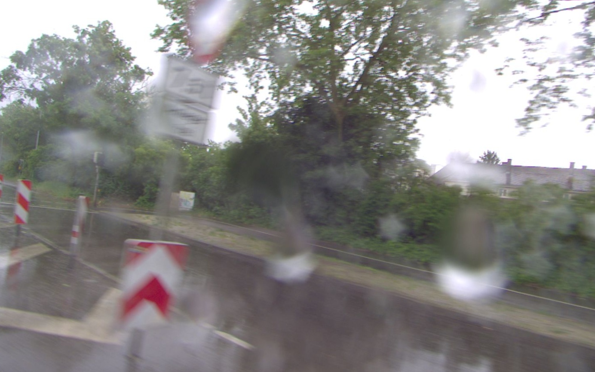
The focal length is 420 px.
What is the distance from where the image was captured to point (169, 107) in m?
3.68

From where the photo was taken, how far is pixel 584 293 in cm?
1004

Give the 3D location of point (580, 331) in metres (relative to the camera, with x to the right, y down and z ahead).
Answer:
(4.75, 2.34, 6.58)

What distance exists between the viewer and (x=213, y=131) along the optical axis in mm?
4093

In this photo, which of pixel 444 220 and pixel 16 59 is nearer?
pixel 444 220

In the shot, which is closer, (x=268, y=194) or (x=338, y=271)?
(x=338, y=271)

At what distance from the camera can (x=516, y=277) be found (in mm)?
11458

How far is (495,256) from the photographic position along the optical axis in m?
12.4

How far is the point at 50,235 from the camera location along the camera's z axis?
10.8 m

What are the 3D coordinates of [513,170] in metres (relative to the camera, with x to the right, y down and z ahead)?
(28.50, -2.09, 53.72)

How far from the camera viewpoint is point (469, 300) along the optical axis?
8.20 meters

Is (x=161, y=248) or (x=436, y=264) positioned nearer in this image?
(x=161, y=248)

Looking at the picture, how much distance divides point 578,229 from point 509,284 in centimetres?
236

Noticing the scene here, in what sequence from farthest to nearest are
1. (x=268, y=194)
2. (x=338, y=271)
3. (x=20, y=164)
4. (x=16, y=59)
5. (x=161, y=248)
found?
1. (x=20, y=164)
2. (x=16, y=59)
3. (x=268, y=194)
4. (x=338, y=271)
5. (x=161, y=248)

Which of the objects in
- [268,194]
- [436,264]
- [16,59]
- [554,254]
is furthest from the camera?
[16,59]

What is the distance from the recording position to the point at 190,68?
376cm

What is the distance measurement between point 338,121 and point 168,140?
53.0ft

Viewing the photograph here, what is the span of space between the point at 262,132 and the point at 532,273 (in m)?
18.8

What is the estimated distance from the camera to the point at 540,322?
690cm

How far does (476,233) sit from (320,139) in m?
9.36

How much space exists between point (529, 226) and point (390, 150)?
8687 millimetres

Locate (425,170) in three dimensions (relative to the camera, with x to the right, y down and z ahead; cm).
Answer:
(506, -60, 1638)

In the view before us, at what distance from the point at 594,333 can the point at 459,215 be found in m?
7.17
